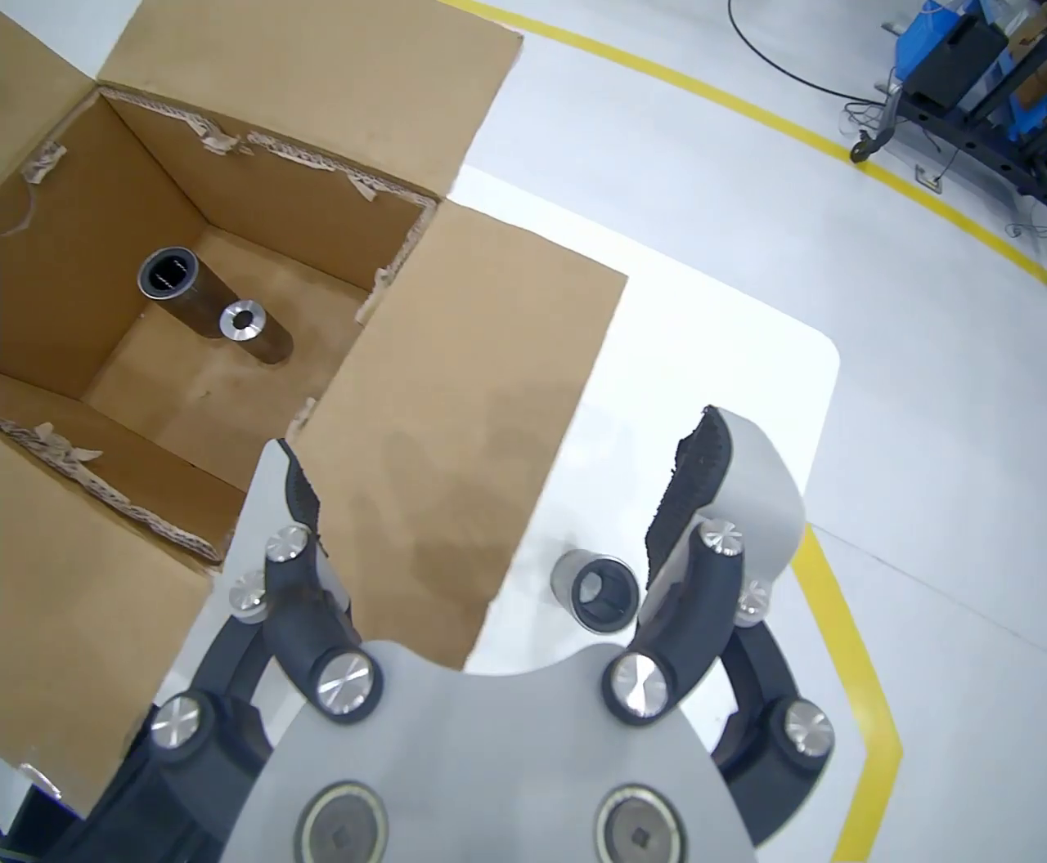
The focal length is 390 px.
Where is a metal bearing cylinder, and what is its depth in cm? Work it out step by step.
Position in the image: (598, 588)
Endpoints: (571, 614), (623, 562)
Size in pixels = √((623 - 571)² + (614 - 562)²) = 74 px
Real size ≈ 5.0 cm
Distance = focal length · real size / size in pixels = 390 · 5.0 / 74 = 26.4 cm
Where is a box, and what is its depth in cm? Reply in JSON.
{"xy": [296, 145], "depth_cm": 24.0}
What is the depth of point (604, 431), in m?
0.363
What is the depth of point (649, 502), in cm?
34.6
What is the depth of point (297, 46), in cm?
23.6
